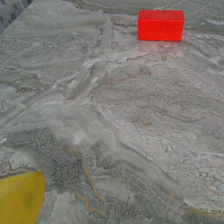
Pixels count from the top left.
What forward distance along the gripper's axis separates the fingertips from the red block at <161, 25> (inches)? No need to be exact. 8 inches in the pointing direction.
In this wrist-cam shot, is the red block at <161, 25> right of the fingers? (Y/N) Y
